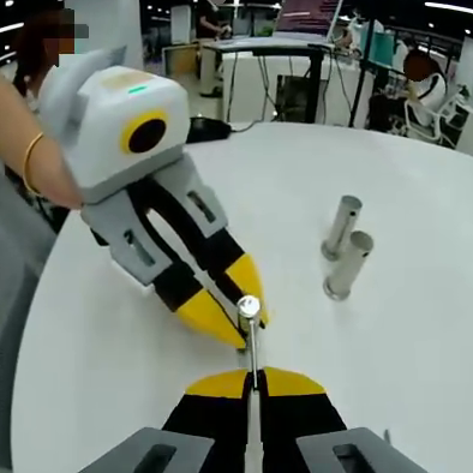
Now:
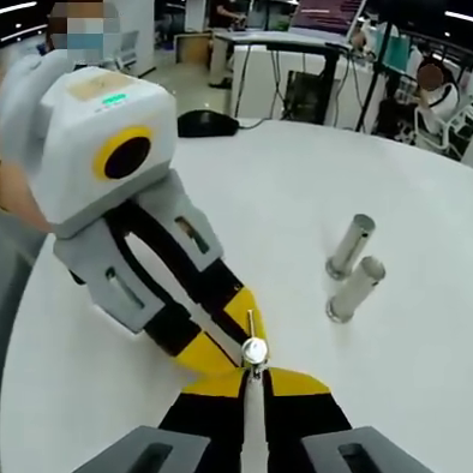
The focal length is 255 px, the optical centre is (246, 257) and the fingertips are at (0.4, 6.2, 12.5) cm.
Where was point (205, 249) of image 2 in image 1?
[212, 219]
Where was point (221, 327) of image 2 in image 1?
[221, 289]
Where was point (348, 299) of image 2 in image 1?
[344, 277]
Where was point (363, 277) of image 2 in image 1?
[354, 250]
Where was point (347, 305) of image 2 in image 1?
[343, 283]
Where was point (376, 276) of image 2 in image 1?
[365, 248]
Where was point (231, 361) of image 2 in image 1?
[229, 320]
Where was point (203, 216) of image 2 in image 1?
[211, 191]
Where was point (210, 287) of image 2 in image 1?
[214, 252]
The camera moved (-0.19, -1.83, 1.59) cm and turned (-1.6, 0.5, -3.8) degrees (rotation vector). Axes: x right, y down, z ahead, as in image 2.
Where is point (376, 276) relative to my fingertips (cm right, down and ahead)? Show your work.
Match in image 1: (365, 248)
Lens distortion: too large to triangulate
Estimated depth ≈ 15.2 cm
Right of the camera ≈ 8.5 cm
Down from the camera ≈ 1.3 cm
From the fingertips = (right, down, depth) - fingertips = (8.5, 1.3, 15.2) - (0.4, 6.2, 12.5) = (8.1, -4.9, 2.7) cm
Between the fingers? no
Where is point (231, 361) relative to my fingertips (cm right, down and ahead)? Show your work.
Match in image 1: (229, 320)
Lens distortion: too large to triangulate
Estimated depth ≈ 13.1 cm
Right of the camera ≈ -0.9 cm
Down from the camera ≈ 5.7 cm
From the fingertips = (right, down, depth) - fingertips = (-0.9, 5.7, 13.1) - (0.4, 6.2, 12.5) = (-1.3, -0.5, 0.6) cm
Between the fingers? maybe
